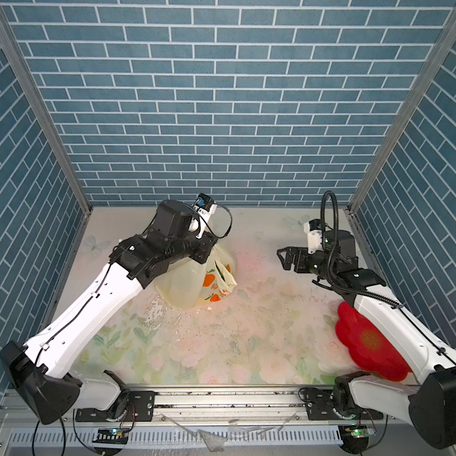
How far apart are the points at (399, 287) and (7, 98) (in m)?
1.375
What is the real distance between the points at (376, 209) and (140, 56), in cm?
101.3
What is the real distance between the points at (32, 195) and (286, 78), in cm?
87.5
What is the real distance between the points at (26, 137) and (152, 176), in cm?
44.1
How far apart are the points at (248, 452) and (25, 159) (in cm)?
102.8
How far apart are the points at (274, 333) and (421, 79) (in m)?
0.890
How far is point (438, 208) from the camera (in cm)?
81.2
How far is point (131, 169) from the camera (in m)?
1.116
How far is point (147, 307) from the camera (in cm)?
93.9
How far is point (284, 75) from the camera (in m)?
0.848
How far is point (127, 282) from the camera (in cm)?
45.3
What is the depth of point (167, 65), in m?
0.824
